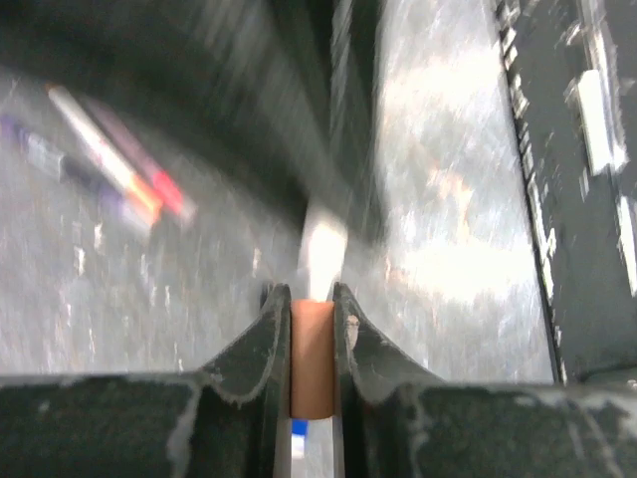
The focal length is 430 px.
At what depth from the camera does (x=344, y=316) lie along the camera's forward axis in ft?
0.36

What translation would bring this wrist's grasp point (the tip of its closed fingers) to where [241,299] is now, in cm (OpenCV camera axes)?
(-5.9, 2.9, 19.2)

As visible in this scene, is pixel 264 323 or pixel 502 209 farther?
pixel 502 209

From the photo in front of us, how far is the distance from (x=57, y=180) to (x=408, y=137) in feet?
0.91

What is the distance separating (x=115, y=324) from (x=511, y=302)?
1.032ft

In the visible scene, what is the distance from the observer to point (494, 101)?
318 mm

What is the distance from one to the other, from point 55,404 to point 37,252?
373 millimetres

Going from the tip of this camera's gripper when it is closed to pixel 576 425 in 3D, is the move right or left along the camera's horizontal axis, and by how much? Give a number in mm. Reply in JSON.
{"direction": "right", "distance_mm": 21}

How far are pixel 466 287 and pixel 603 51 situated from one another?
0.649ft

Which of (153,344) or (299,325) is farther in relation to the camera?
(153,344)

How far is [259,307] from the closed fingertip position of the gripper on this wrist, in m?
0.20

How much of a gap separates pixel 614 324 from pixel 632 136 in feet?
0.46

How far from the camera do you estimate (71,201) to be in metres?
0.34

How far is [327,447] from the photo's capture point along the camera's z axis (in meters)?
0.35

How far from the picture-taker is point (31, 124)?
33.5cm

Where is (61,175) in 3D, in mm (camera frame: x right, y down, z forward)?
(-202, -50, 336)

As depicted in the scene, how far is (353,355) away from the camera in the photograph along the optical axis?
0.09 m

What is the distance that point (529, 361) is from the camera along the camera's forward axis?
0.34 metres

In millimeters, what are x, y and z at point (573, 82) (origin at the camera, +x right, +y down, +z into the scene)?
(188, -115, 313)

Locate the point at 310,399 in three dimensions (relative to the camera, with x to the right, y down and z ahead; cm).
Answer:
(-0.2, 3.9, 10.4)

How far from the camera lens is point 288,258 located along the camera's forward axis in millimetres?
336

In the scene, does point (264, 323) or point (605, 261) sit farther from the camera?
point (605, 261)

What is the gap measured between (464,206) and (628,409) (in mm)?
308

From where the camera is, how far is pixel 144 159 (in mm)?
331

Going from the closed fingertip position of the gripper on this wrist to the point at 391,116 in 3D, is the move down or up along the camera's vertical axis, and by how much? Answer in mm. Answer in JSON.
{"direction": "up", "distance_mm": 111}
